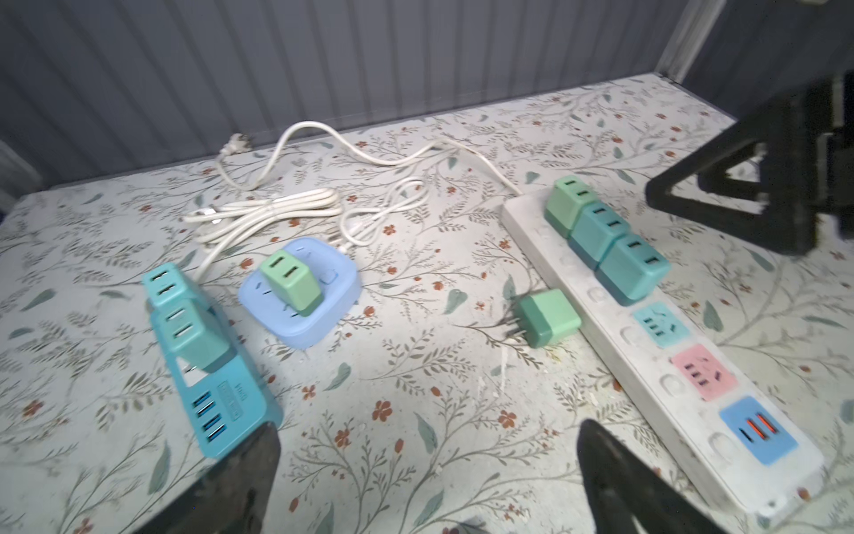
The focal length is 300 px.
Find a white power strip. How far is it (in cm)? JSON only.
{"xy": [754, 483], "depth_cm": 19.7}
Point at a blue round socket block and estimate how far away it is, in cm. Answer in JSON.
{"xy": [300, 330], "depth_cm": 26.9}
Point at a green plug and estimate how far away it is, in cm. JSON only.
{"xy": [292, 281], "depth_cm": 24.4}
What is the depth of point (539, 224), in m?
0.334
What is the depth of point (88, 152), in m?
0.473
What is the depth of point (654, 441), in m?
0.238
